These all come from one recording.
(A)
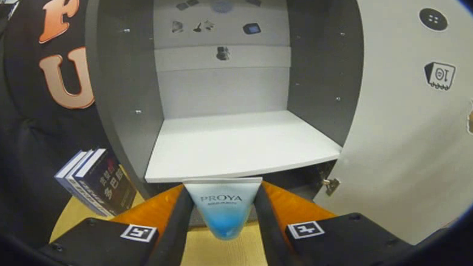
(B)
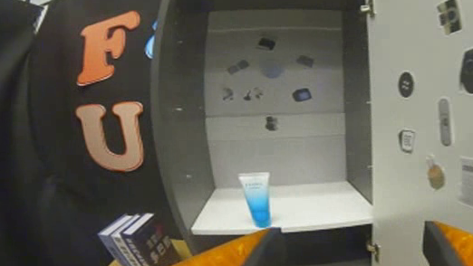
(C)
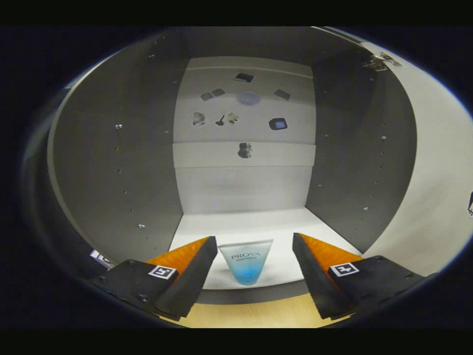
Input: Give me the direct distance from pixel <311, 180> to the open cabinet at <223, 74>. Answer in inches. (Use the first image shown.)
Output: 16.1 inches
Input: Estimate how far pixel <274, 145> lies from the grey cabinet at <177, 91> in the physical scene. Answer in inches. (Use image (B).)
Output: 12.8 inches
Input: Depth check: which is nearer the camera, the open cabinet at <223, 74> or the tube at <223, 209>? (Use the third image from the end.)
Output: the tube
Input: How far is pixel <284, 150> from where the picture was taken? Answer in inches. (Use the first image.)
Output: 14.7 inches
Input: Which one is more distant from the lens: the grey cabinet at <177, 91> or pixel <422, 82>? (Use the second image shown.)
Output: the grey cabinet at <177, 91>
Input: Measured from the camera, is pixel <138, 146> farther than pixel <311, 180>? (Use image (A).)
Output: nope
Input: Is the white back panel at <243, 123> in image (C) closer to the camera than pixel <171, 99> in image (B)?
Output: yep
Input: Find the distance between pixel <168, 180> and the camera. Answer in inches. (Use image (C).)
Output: 13.1 inches
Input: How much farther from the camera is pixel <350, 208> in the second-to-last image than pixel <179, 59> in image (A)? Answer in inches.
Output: 4.2 inches
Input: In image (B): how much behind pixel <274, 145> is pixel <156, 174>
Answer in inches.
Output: 8.2 inches
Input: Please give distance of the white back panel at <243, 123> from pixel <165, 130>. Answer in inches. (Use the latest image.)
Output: 7.2 inches
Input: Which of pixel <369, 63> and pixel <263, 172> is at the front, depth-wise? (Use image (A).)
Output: pixel <369, 63>
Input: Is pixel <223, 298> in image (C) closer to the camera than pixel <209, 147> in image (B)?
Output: yep
